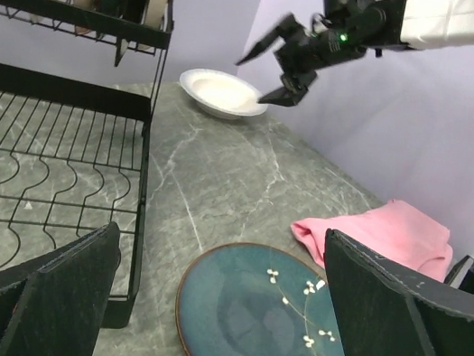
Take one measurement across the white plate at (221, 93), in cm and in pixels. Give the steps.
Physical span ≈ 20.0 cm
Edge pixels: (181, 74), (260, 113)
Span in the image = √((260 − 181)² + (113 − 74)²) = 88 px
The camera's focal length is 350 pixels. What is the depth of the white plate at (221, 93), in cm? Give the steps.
Distance from the camera = focal length × physical span ÷ span in the image = 350 × 20.0 ÷ 88 = 79.5 cm
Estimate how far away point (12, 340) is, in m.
0.08
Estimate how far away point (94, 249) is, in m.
0.12
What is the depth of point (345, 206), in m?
0.68
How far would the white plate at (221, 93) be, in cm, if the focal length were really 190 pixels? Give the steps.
Distance from the camera = focal length × physical span ÷ span in the image = 190 × 20.0 ÷ 88 = 43.2 cm
